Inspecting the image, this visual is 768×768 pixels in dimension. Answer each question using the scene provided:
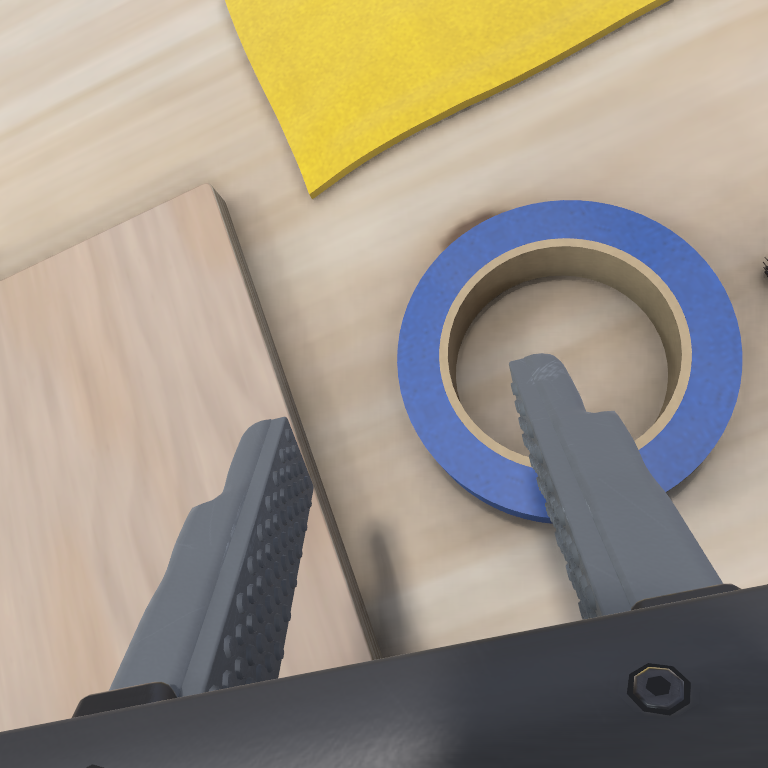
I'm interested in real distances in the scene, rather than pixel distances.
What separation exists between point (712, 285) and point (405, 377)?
0.106 meters

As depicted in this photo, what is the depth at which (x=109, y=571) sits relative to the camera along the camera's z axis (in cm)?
25.5

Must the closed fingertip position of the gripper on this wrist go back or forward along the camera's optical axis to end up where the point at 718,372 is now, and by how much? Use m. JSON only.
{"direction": "forward", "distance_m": 0.066}

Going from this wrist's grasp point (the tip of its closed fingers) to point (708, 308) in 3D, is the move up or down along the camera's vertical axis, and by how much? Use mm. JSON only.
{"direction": "up", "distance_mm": 34}

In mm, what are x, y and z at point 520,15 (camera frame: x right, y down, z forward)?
(58, -158, 294)

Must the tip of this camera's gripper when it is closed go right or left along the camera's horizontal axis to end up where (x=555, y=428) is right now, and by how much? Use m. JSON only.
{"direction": "right", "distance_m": 0.024}

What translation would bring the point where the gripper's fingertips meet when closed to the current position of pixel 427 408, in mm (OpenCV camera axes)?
(10, -1, 83)

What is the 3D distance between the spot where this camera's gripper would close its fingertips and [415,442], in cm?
10.7

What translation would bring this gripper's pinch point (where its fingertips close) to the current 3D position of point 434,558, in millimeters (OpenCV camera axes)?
(13, 53, 94)

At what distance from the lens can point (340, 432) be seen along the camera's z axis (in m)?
0.266

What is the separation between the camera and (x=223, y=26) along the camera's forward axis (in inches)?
13.10

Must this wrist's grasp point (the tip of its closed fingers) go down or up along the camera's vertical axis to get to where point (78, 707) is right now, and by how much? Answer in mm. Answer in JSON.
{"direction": "down", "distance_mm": 30}

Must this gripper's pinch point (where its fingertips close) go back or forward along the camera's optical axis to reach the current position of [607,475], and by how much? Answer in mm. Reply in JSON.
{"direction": "back", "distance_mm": 52}

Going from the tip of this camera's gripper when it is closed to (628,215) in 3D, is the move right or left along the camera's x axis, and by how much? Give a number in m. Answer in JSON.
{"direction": "right", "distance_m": 0.080}

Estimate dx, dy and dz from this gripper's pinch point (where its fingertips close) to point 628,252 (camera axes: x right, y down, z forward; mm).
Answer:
(79, -54, 82)

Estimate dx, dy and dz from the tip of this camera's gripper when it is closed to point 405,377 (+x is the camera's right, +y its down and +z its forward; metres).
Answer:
(0.003, -0.012, 0.087)

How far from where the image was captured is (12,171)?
13.28 inches

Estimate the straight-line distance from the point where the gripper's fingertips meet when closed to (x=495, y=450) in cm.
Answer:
8.2

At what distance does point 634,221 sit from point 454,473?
0.107 m

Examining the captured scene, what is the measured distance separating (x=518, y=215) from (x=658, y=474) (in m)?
0.102
